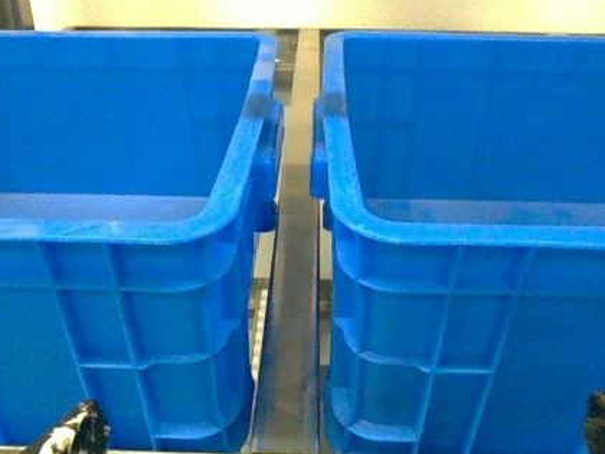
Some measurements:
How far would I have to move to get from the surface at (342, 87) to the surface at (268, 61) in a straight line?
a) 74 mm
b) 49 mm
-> a
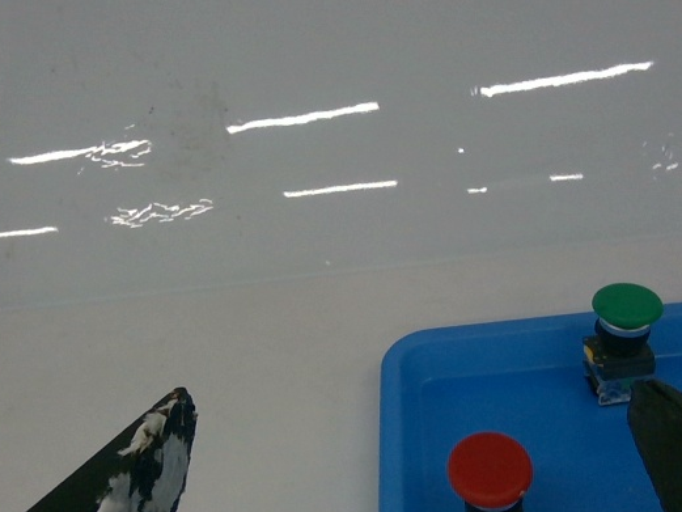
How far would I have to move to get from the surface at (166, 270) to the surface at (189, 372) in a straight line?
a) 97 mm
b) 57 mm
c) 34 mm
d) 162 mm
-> d
